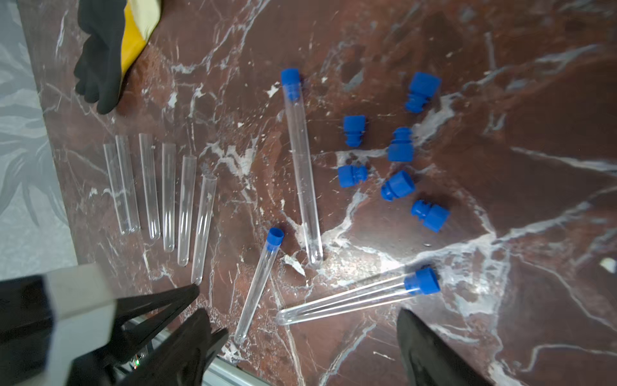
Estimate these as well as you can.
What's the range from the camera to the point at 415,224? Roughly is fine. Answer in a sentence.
The camera is separated from the point at 415,224 by 16 centimeters.

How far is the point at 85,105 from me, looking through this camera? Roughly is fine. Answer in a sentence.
The distance from the camera to the point at 85,105 is 40 centimeters.

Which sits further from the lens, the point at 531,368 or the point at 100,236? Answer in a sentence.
In terms of distance to the camera, between the point at 100,236 and the point at 531,368 the larger belongs to the point at 100,236.

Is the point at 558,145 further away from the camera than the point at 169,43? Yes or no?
no

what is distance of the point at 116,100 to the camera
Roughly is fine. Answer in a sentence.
Measured from the camera, the point at 116,100 is 33 centimeters away.

